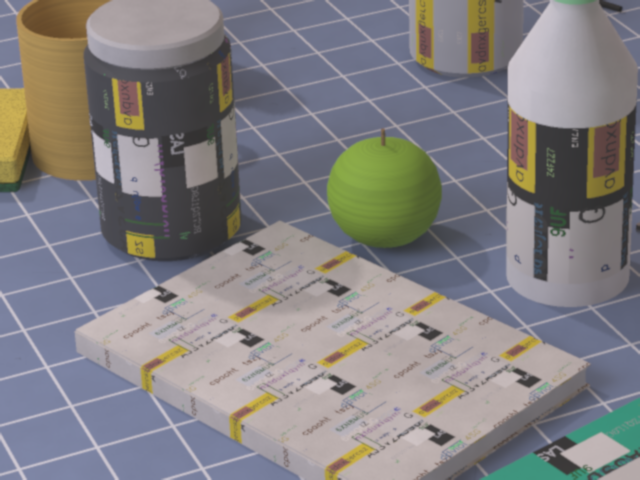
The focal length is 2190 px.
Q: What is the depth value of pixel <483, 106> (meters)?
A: 1.43 m
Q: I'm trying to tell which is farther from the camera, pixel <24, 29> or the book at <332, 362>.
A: Pixel <24, 29>
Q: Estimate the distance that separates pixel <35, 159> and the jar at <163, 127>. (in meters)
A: 0.18 m
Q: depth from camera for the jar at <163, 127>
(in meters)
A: 1.22 m
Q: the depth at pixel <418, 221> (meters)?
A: 1.25 m
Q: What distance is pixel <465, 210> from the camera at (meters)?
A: 1.31 m
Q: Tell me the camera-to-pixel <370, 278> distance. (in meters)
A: 1.22 m
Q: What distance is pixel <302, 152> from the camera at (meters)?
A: 1.39 m
